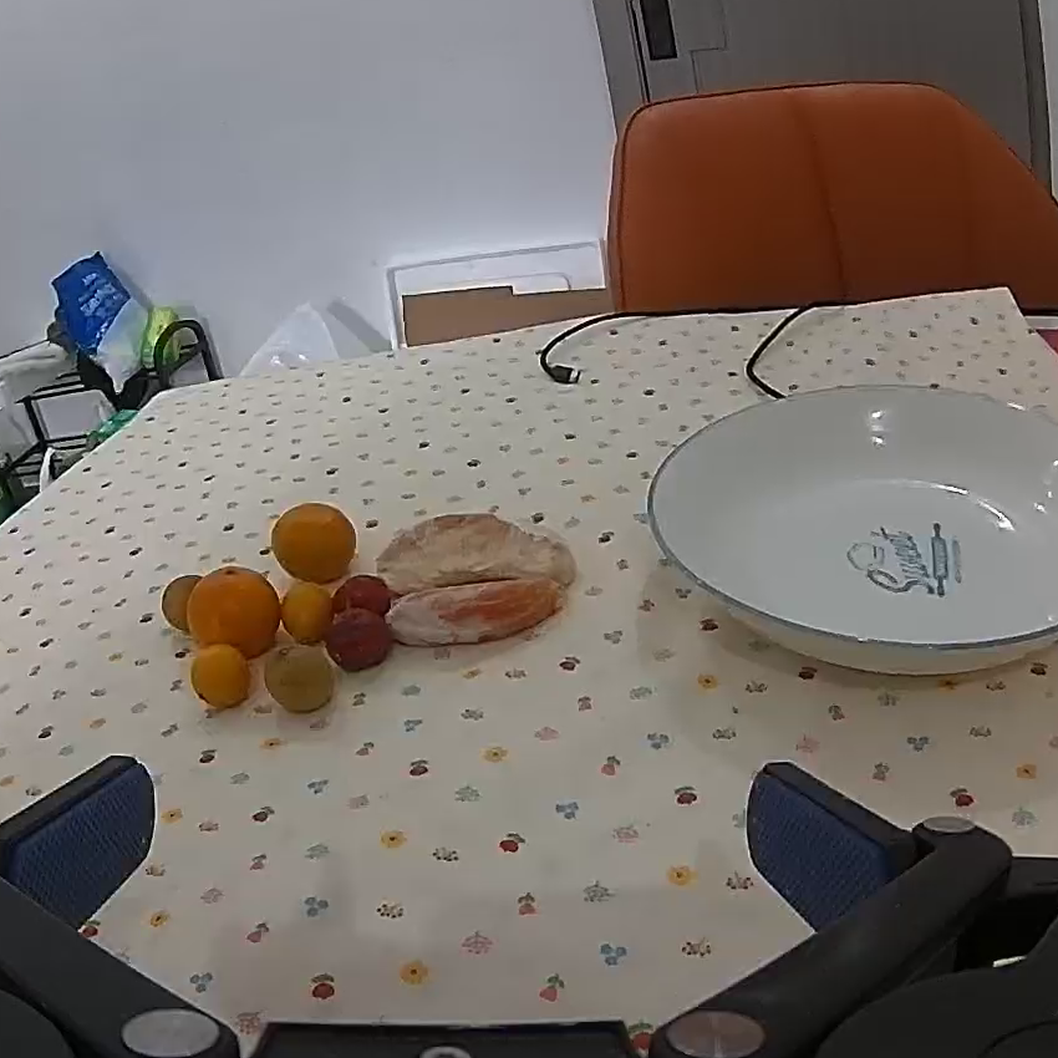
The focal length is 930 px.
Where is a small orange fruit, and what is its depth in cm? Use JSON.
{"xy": [311, 539], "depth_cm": 42.9}
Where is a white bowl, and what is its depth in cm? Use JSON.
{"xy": [886, 528], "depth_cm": 37.5}
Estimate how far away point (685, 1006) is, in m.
0.22
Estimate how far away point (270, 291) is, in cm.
203.2
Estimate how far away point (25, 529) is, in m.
0.58
